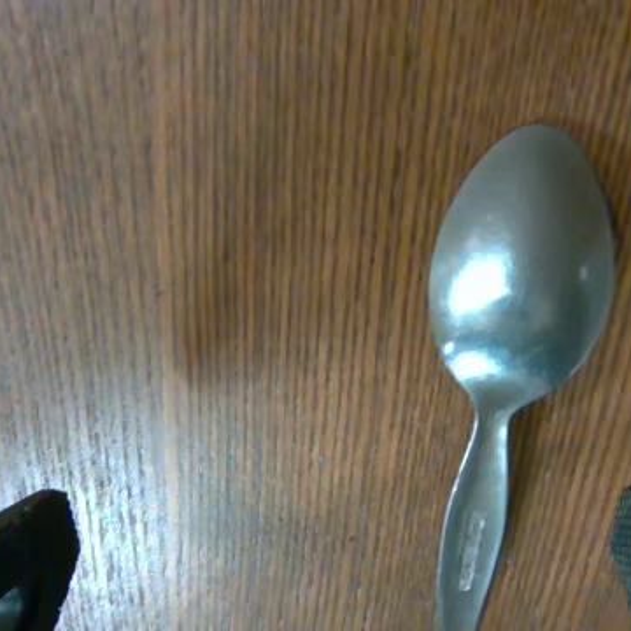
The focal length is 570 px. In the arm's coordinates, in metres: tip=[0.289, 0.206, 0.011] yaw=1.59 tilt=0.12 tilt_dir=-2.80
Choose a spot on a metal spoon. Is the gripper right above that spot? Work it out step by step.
Metal spoon: pixel (519, 277)
Spot straight below the gripper: (349, 442)
Error right in the image ≈ 0.028 m
Error up in the image ≈ 0.039 m
Image right, in the arm's axes = (cos(yaw), sin(yaw)) = (cos(1.59), sin(1.59)) = (-0.019, 1.000)
Image up, in the arm's axes = (-sin(yaw), cos(yaw)) = (-1.000, -0.019)
Move = error right · image right + error up · image up = 0.028 · (-0.019, 1.000) + 0.039 · (-1.000, -0.019) = (-0.040, 0.027) m
New position = tip + move = (0.289, 0.206) + (-0.040, 0.027) = (0.249, 0.233) m
Length of the move = √((-0.040)² + 0.027²) = 0.048 m
Lined up (within 0.02 m)? 0.048 ≥ 0.02, so no
